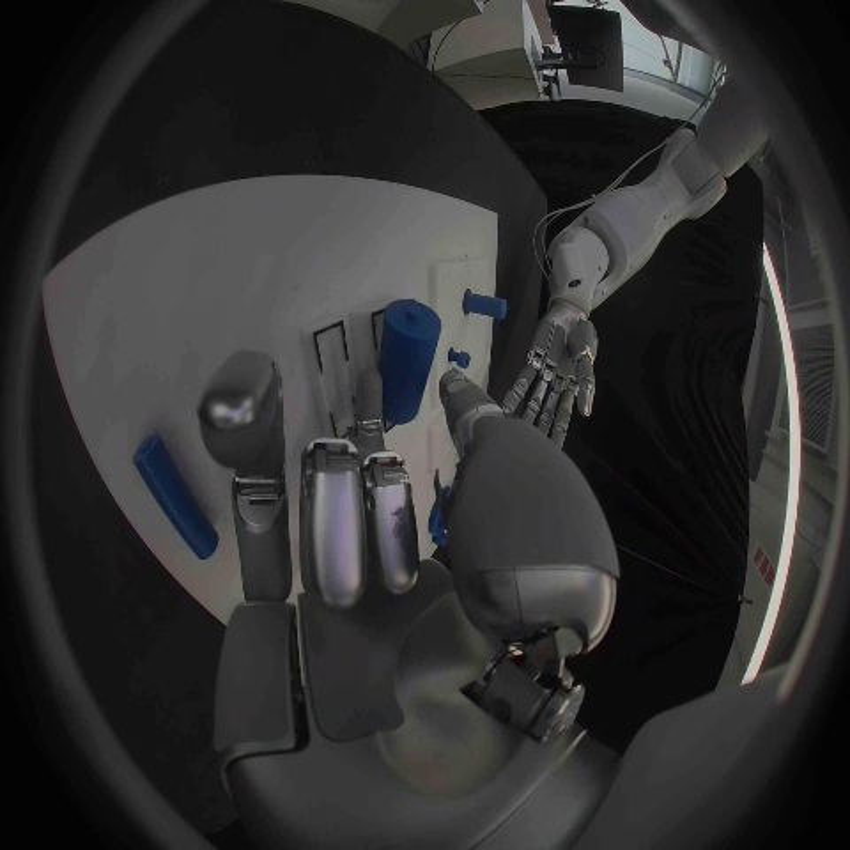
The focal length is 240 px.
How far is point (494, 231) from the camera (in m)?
0.269
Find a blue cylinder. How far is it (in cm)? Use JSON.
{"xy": [408, 326], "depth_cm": 12.3}
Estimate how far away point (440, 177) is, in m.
0.166
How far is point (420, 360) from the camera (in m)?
0.131
